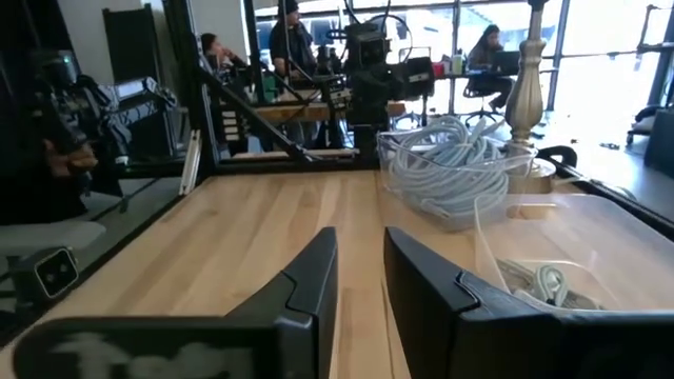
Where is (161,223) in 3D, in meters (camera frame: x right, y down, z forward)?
(-0.287, 0.061, 0.563)

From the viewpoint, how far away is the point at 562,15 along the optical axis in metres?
4.007

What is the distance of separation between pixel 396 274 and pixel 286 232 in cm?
42.4

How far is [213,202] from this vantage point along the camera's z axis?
63.6 centimetres

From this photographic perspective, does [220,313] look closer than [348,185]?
Yes

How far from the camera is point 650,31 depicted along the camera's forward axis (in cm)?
358.4

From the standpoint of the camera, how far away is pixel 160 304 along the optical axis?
1.223 feet

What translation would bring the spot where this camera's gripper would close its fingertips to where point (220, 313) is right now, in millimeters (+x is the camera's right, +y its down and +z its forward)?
(-130, 113, 245)

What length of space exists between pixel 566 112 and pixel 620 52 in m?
0.809

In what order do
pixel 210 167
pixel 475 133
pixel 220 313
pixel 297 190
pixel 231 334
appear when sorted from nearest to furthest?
1. pixel 231 334
2. pixel 220 313
3. pixel 475 133
4. pixel 297 190
5. pixel 210 167

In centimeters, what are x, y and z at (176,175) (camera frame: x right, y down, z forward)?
(-38.2, -2.8, 82.0)

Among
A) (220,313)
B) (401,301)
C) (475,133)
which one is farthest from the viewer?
(475,133)

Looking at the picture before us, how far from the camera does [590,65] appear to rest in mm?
4048

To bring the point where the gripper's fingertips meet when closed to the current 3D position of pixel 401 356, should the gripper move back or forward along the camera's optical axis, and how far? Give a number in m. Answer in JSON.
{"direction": "forward", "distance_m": 0.181}

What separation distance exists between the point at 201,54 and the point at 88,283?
19.55 inches

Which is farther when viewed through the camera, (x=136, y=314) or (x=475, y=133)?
(x=475, y=133)

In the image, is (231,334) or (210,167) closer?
(231,334)

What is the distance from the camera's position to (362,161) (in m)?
0.752

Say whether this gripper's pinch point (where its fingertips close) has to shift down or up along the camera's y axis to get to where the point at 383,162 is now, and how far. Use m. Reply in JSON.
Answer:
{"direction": "up", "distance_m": 0.064}

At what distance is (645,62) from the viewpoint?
3.764 m

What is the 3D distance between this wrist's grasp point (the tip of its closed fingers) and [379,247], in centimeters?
35.6

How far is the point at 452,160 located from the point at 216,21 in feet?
11.690

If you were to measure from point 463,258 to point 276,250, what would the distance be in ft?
0.797

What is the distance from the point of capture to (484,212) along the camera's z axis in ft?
1.587

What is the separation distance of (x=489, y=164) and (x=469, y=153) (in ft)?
0.177

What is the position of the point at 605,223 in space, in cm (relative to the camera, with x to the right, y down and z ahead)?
(37.8, 5.2, 47.4)

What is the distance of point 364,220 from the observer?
530 mm
